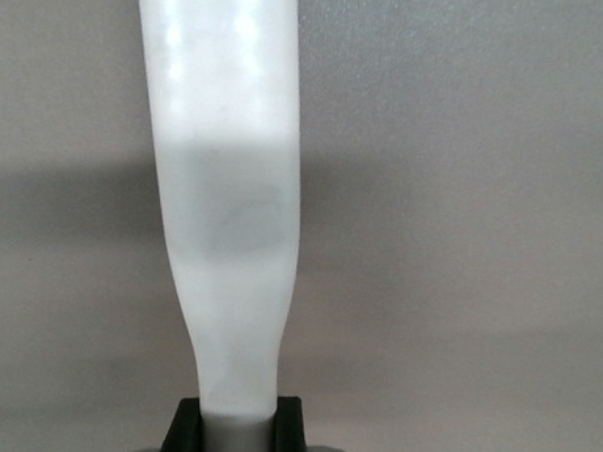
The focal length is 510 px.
1. Is the spot at x=230, y=159 or is the spot at x=68, y=60 the farther one from the camera?
The spot at x=68, y=60 is the farther one.
2. Depth-wise, the spot at x=195, y=254 or the spot at x=68, y=195: which comes first?
I'd say the spot at x=195, y=254.
3. The spot at x=350, y=75 and the spot at x=57, y=169: distance? Round it.
I get 0.11 m.
4. the depth at the spot at x=57, y=169? Round it.
The spot at x=57, y=169 sits about 0.18 m away.
5. If I drew a straight line from the spot at x=195, y=254 to the spot at x=230, y=159, how long would it be? Round it.
Best guess: 0.03 m.
6. Give the depth of the spot at x=327, y=291 relative to the camera. Round it.
0.19 m or so.
7. Give the depth of the spot at x=350, y=75 relative to the camera. Round it.
Roughly 0.17 m.
